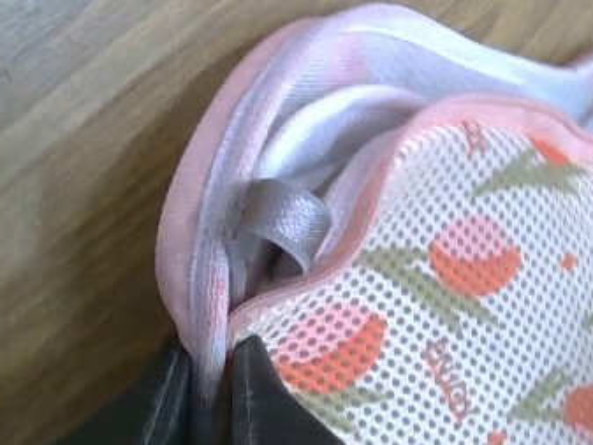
**Question:** Give the depth of pixel (326,294) relative to the camera. Round it.
**Answer:** From the lens, pixel (326,294) is about 16cm away.

**Question:** Distance of pixel (6,206) from the lens? Round it.
**Answer:** The camera's distance to pixel (6,206) comes out to 14cm.

**Question:** Please tell me the depth of pixel (569,11) as seen from the camera. Round it.
**Answer:** By my estimate, pixel (569,11) is 25cm from the camera.

